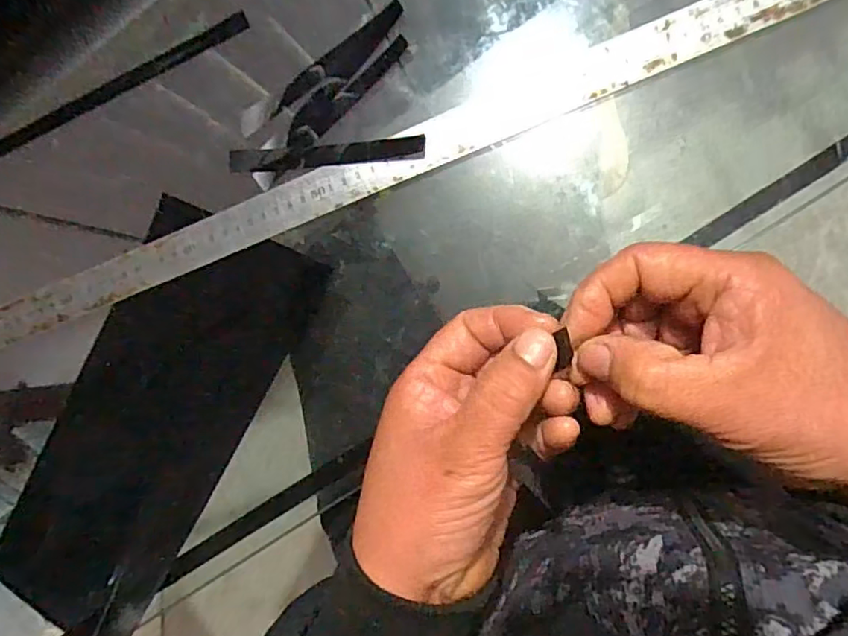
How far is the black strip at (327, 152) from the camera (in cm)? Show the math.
Opposite edges: (229, 163), (425, 146)
True size ≈ 12.6 cm
Size in pixels = √((425 − 229)² + (163 − 146)²) = 197 px
Focal length ≈ 590 px
Depth = focal length × true size ÷ size in pixels = 590 × 12.6 ÷ 197 = 37.7 cm
